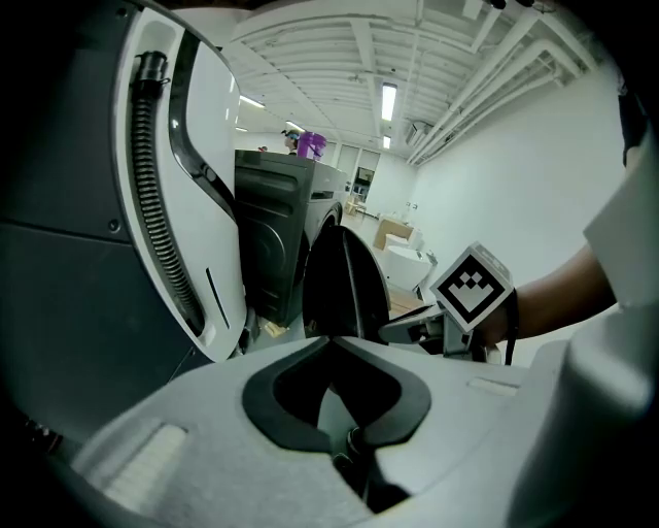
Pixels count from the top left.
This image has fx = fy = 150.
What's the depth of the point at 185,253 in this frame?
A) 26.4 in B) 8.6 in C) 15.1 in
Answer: B)
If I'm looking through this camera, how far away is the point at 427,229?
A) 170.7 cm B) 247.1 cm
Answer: B)
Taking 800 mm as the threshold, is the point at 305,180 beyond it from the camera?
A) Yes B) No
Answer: B)
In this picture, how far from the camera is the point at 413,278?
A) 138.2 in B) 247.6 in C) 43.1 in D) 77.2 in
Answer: D)
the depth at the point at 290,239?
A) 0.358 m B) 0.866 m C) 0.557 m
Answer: C)
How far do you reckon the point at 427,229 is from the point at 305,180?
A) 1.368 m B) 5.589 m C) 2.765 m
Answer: C)
